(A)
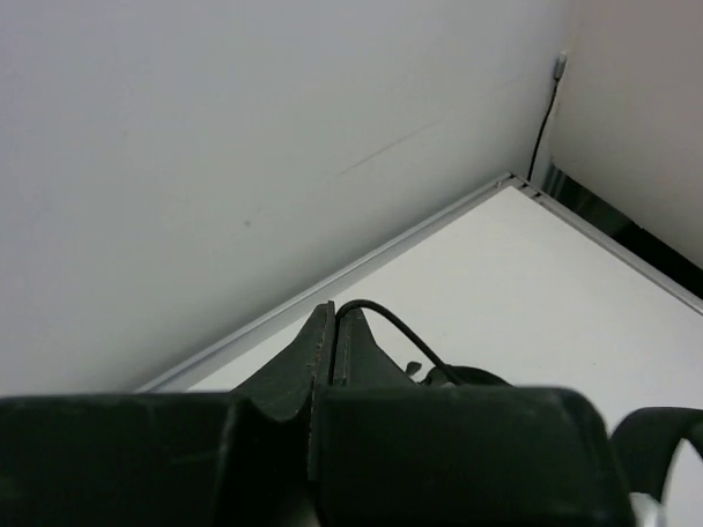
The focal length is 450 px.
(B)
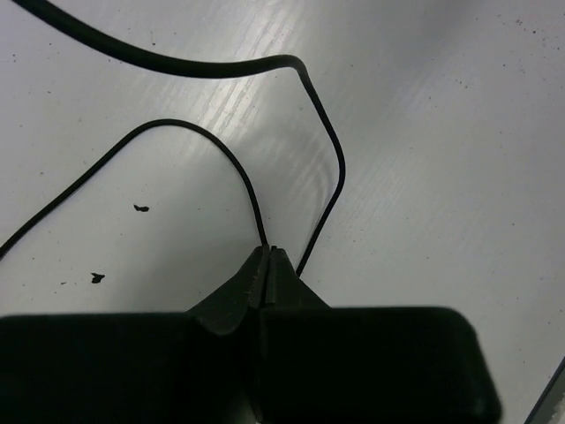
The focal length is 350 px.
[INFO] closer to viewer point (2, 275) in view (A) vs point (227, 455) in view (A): point (227, 455) in view (A)
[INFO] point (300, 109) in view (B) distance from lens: 151 mm
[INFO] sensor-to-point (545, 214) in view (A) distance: 715 mm
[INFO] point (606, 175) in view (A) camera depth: 776 mm
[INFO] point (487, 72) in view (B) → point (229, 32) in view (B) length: 123 mm
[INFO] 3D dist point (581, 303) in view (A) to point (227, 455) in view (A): 657 mm
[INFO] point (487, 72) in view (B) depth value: 165 mm
